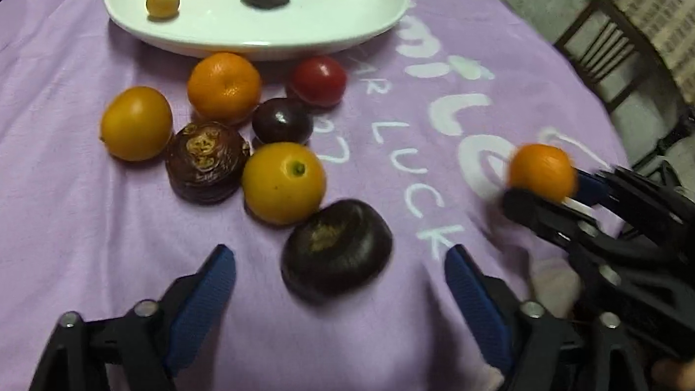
Edge to edge, the dark purple fruit seen at (337, 249) spans 4.5 centimetres.
Of the red tomato seen at (317, 81) and the brown fruit seen at (206, 167), the one with the larger depth is the red tomato.
A string stretched from the red tomato seen at (317, 81) to the dark purple fruit seen at (337, 249) would measure 9.3 centimetres.
